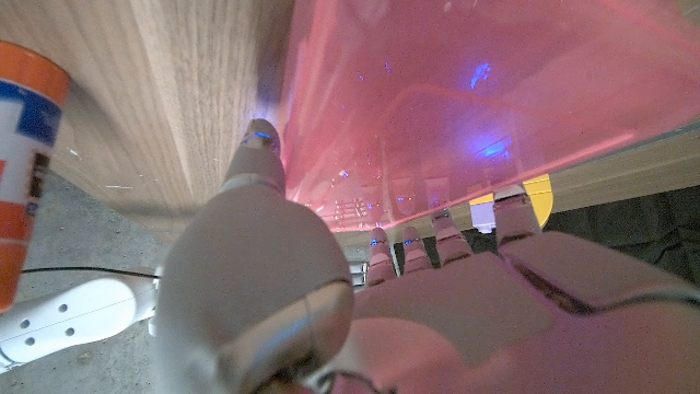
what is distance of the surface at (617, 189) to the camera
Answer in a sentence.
The surface at (617, 189) is at a depth of 345mm.

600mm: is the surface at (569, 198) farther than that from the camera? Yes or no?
No

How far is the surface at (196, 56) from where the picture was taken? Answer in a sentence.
The range from the camera to the surface at (196, 56) is 113mm.

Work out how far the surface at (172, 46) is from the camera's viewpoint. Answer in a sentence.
From where the picture was taken, the surface at (172, 46) is about 108mm away.

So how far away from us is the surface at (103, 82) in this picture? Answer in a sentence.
The depth at the surface at (103, 82) is 127mm.

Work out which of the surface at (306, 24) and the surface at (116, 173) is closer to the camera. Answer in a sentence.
The surface at (306, 24) and the surface at (116, 173) differ in depth, and the closer of them is the surface at (306, 24).

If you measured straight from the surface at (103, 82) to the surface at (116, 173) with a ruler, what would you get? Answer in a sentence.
The estimated distance from the surface at (116, 173) to the surface at (103, 82) is 149mm.

